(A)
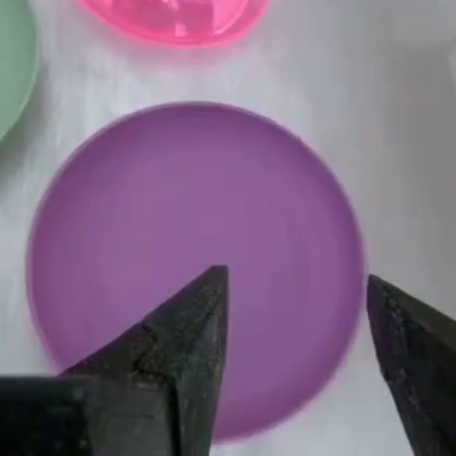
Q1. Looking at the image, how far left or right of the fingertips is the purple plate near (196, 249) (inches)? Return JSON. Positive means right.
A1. {"right_in": -1.7}

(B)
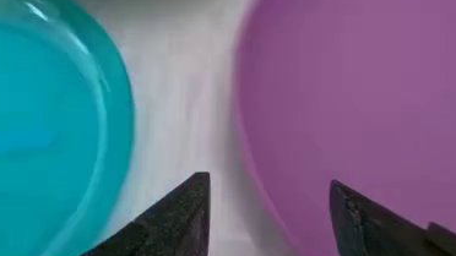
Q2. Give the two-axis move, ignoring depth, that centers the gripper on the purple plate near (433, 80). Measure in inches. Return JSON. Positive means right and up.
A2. {"right_in": 3.2, "up_in": 0.4}

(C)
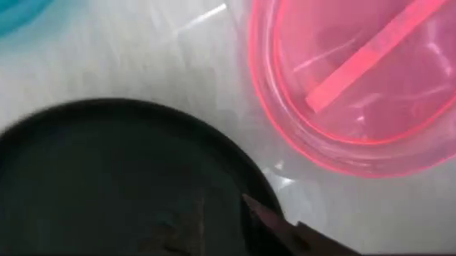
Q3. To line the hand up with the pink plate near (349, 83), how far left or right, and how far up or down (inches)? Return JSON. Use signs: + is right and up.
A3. {"right_in": 3.2, "up_in": 1.5}

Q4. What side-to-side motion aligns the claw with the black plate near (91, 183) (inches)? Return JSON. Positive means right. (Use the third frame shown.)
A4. {"right_in": -2.8}

